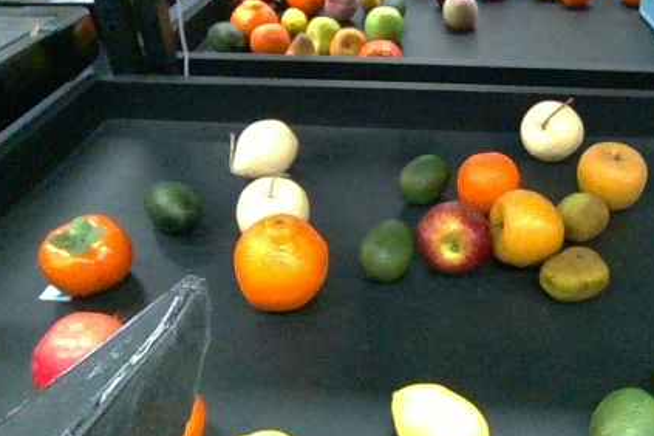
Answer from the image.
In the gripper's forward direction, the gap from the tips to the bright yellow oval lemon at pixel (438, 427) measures 24.3 centimetres.
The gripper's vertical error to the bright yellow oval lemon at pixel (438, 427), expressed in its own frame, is 36.1 centimetres down.
